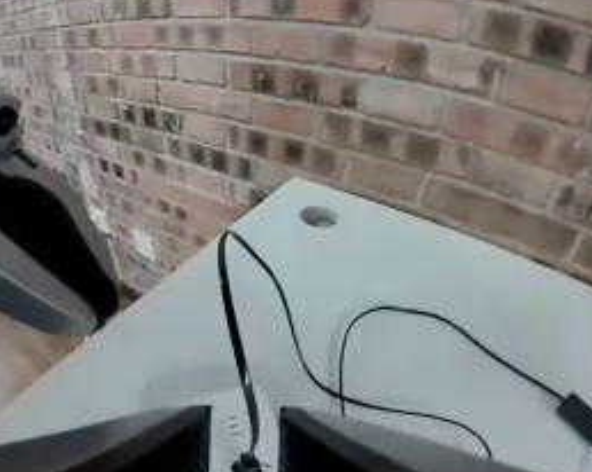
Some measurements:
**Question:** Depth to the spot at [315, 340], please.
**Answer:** 34.1 centimeters

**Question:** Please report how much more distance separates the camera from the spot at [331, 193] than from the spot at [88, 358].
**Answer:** 28.7 centimeters

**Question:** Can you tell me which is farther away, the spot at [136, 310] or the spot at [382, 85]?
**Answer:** The spot at [382, 85]

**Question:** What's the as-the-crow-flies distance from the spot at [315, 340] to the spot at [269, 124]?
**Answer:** 39.5 centimeters

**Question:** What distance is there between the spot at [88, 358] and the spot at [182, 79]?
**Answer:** 54.6 centimeters

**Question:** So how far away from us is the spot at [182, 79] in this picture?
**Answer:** 62.1 centimeters

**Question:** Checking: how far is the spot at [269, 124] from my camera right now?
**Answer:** 58.8 centimeters

